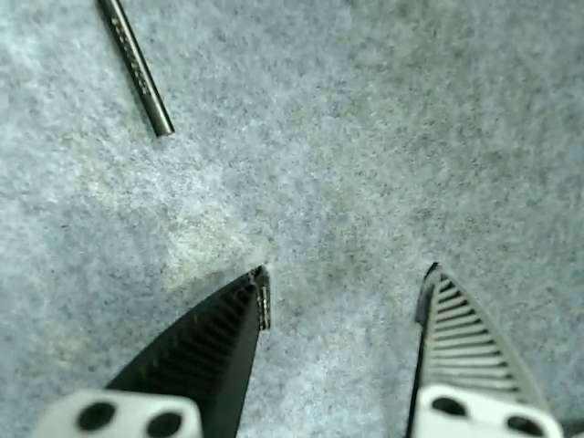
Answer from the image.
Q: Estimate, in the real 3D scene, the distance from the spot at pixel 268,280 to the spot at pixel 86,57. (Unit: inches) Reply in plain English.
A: A straight line from the spot at pixel 268,280 to the spot at pixel 86,57 would be 3 inches long.
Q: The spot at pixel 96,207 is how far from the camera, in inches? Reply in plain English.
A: The spot at pixel 96,207 is at a depth of 5 inches.
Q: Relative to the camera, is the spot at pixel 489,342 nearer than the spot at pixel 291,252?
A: yes
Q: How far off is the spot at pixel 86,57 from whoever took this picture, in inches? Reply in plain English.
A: The spot at pixel 86,57 has a depth from the camera of 5 inches.
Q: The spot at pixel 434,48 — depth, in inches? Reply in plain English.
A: The camera is separated from the spot at pixel 434,48 by 5 inches.
